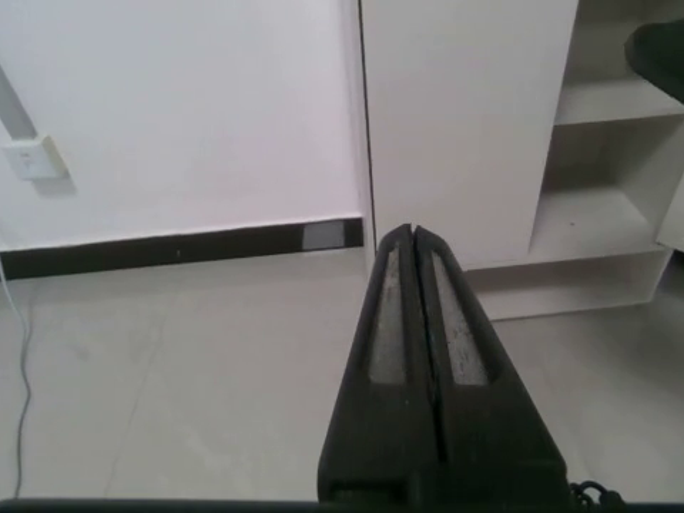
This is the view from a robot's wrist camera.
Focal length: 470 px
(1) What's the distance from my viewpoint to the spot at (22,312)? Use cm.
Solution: 81.0 centimetres
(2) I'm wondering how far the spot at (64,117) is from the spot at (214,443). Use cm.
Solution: 52.4 centimetres
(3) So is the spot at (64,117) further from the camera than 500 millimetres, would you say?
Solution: Yep
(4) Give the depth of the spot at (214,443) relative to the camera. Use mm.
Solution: 608 millimetres
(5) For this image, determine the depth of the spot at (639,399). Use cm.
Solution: 60.7 centimetres
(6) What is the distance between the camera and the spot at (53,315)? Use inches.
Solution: 31.4 inches
